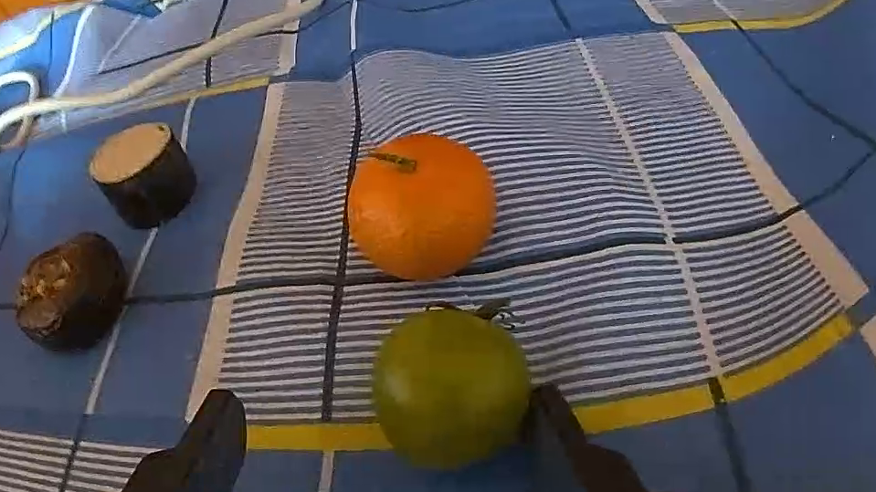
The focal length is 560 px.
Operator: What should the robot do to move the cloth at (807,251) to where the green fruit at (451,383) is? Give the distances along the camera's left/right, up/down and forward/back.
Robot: 4.2 in to the left / 1.0 in down / 0.8 in back
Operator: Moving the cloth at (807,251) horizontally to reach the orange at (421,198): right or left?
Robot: left
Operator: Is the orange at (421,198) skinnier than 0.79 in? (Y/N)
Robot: N
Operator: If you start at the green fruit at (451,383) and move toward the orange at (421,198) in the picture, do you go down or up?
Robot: up
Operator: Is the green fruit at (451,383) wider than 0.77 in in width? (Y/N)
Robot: Y
